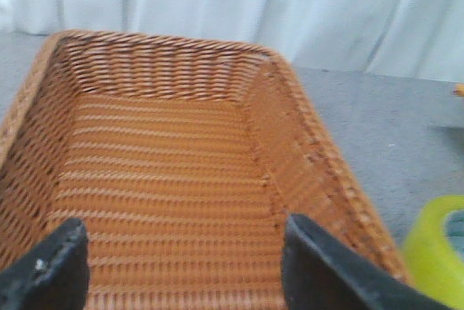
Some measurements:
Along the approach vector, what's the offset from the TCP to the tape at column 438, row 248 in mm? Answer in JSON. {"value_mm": 158}
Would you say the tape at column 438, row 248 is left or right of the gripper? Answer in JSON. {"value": "right"}
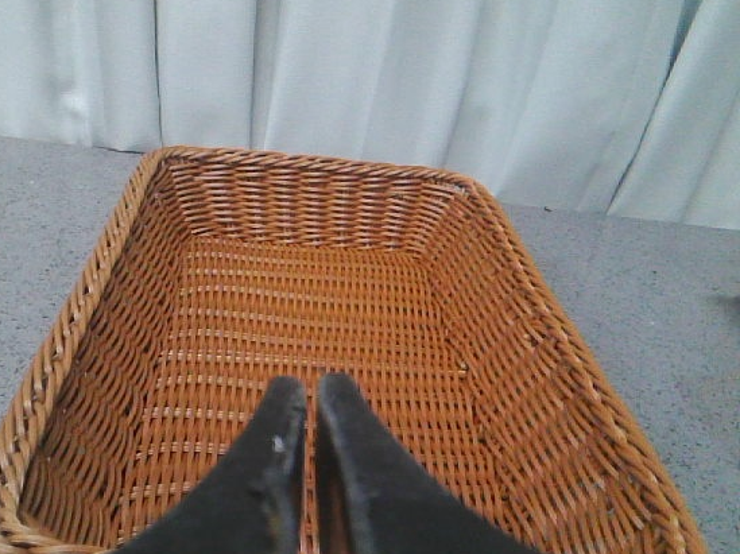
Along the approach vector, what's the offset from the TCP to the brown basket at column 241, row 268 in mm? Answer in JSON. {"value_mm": 317}
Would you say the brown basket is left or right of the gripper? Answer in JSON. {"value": "left"}
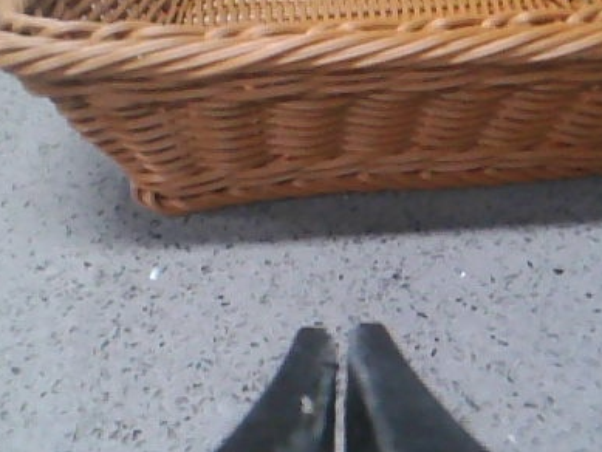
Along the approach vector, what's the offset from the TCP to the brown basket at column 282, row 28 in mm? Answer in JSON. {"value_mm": 92}
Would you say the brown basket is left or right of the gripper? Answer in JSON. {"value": "left"}
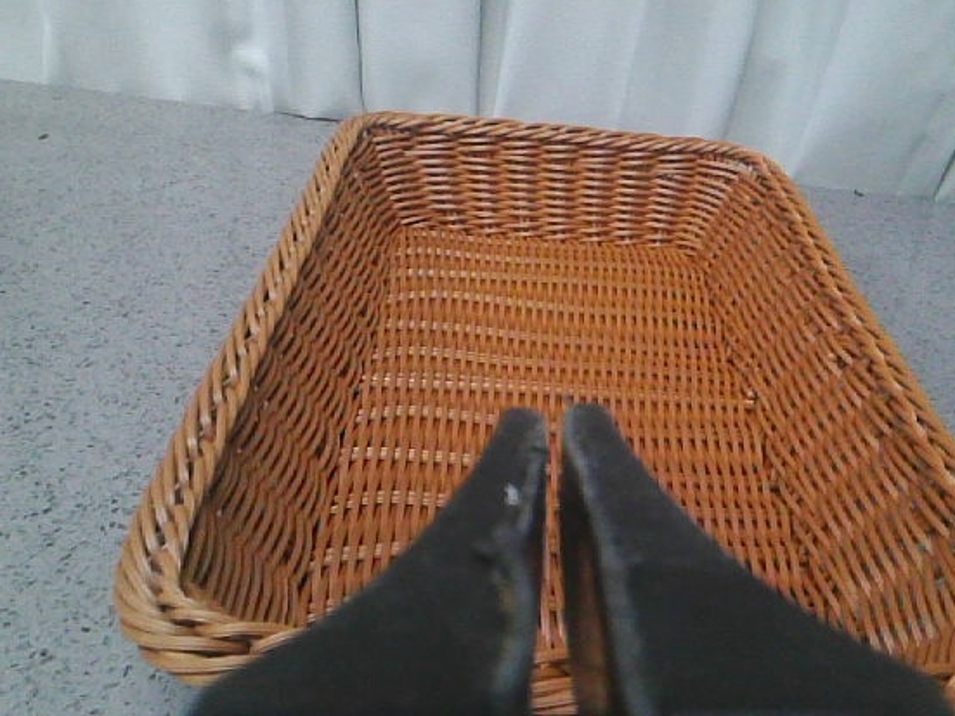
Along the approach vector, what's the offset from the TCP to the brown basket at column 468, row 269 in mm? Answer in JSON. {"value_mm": 318}
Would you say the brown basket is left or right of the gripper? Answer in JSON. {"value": "left"}
